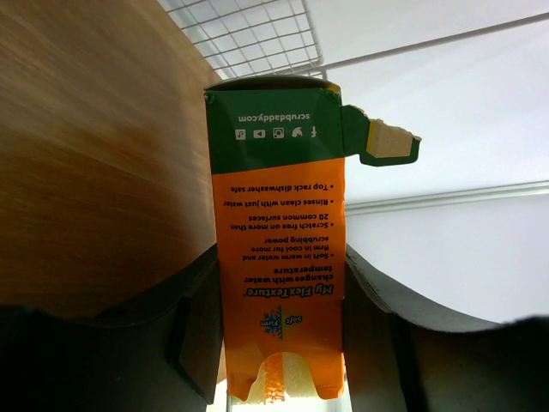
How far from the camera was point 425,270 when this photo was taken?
36.11 inches

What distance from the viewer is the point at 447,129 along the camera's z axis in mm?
491

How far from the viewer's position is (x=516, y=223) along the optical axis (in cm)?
87.2

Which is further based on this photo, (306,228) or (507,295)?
(507,295)

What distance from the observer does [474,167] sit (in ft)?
2.27

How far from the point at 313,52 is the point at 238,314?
0.590 ft

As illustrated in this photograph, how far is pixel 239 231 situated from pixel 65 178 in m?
0.06

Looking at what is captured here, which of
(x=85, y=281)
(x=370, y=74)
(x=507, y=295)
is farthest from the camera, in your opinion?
(x=507, y=295)

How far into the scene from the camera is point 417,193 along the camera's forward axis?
0.91 m

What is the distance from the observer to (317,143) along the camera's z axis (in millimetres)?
107

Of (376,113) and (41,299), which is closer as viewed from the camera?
(41,299)

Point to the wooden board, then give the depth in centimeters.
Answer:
(86, 172), 11.1 centimeters

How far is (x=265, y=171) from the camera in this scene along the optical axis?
4.26 inches

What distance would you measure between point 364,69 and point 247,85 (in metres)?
0.27

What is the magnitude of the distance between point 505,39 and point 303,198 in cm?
30.7

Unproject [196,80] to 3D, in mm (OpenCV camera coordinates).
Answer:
(-48, -74, 195)

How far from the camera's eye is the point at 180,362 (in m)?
0.07

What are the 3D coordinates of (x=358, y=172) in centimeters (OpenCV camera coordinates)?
(16.2, -7.0, 68.5)
